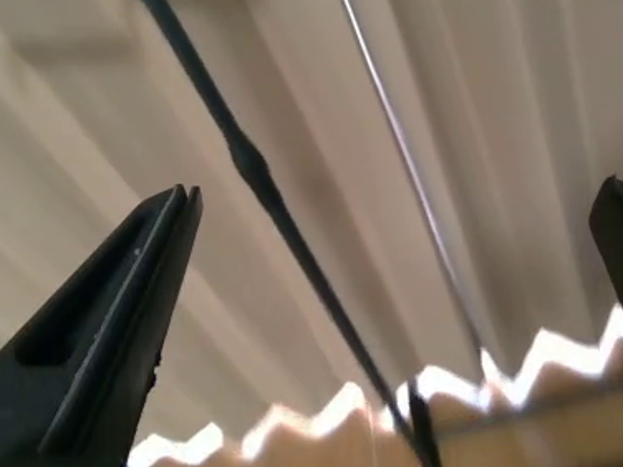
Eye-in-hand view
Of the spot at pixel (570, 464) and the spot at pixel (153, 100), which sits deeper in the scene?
spot at pixel (570, 464)

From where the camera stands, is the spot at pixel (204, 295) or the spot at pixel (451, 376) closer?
spot at pixel (204, 295)

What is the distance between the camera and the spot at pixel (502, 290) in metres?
1.032

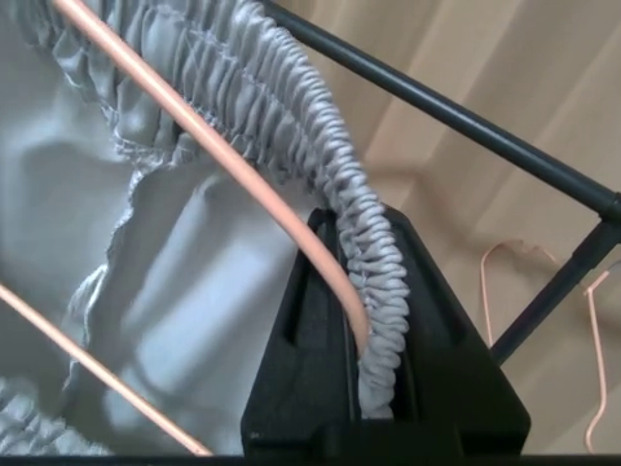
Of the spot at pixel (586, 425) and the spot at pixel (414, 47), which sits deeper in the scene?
spot at pixel (586, 425)

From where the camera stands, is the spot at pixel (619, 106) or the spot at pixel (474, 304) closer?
spot at pixel (619, 106)

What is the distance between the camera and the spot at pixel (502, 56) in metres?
0.487

